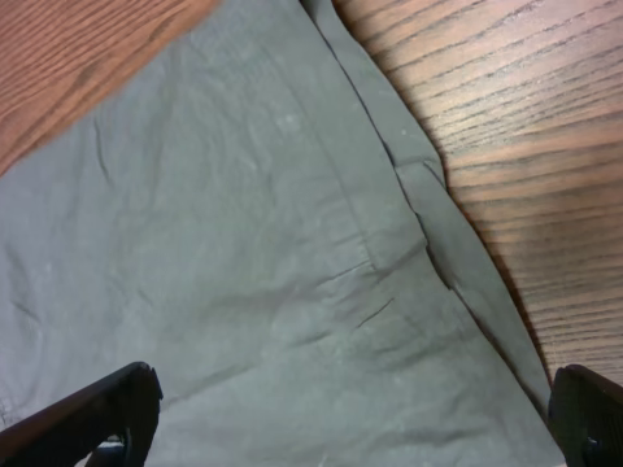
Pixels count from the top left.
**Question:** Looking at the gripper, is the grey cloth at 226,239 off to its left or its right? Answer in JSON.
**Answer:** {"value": "left"}

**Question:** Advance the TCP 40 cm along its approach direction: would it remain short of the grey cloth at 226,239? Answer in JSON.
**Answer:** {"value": false}

